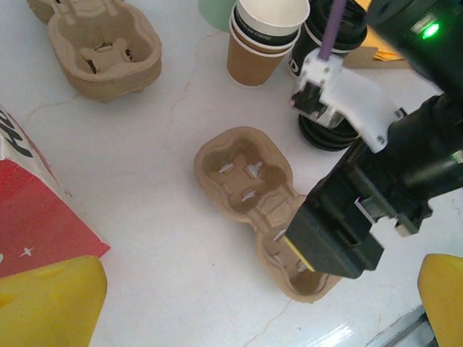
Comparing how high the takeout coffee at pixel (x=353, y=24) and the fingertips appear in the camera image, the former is higher.
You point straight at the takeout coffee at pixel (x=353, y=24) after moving 11.9 centimetres to the right and 4.9 centimetres up.
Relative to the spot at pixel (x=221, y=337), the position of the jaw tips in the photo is higher.
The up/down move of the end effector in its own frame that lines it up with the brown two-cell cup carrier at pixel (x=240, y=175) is 12.8 centimetres down.
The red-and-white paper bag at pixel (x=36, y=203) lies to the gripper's left.
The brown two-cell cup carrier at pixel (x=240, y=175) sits 31.4 centimetres from the gripper's fingertips.
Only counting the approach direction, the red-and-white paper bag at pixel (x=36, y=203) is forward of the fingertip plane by 5.1 centimetres.
